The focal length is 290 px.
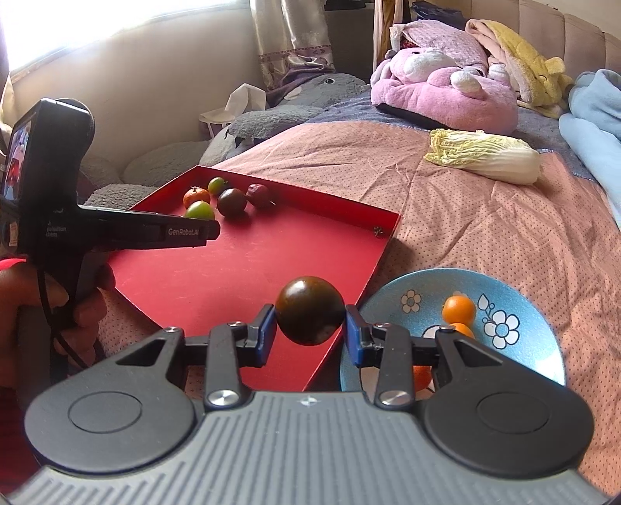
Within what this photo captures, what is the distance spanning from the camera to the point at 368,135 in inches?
21.16

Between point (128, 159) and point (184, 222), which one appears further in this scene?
point (128, 159)

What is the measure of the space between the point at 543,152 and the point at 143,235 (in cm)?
68.1

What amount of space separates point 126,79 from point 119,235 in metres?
1.237

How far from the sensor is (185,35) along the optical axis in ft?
3.352

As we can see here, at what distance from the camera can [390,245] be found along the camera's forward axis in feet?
1.002

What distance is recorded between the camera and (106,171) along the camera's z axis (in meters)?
0.840

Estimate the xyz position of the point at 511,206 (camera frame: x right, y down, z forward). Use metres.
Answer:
(0.298, -0.053, 0.352)

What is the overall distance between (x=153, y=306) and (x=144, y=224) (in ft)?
0.543

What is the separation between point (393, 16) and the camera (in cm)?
100.4

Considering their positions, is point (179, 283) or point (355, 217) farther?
point (355, 217)

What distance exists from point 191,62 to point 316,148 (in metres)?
1.093

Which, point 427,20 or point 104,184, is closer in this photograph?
point 104,184

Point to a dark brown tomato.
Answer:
[309, 321]

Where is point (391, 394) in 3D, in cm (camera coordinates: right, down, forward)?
(1.9, 3.4, 5.8)

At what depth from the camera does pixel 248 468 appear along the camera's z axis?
0.119 feet

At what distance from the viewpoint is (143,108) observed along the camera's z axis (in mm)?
1027

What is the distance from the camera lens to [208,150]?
1.039 metres
